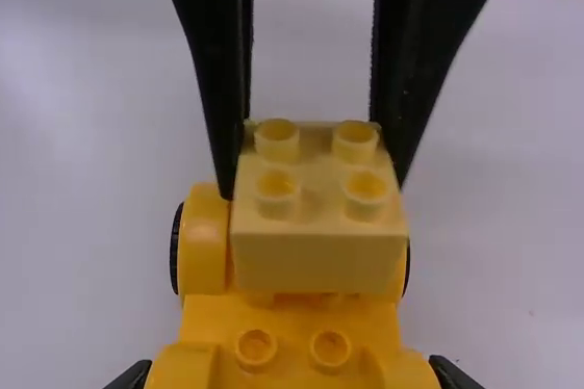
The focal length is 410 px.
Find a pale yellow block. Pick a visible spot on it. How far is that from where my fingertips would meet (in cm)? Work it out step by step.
Where the fingertips would meet: at (292, 382), depth ≈ 9.5 cm
Pale yellow block: at (320, 243), depth ≈ 7.6 cm
Forward = object depth − fingertip depth = 7.6 − 9.5 = -1.9 cm
Right of the fingertips ≈ 0.5 cm
Down from the fingertips ≈ -3.3 cm
Distance = √(forward² + right² + down²) = √((-1.9)² + 0.5² + (-3.3)²) = 3.8 cm
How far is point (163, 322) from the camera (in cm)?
11.3
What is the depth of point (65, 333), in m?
0.110
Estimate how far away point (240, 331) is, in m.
0.091
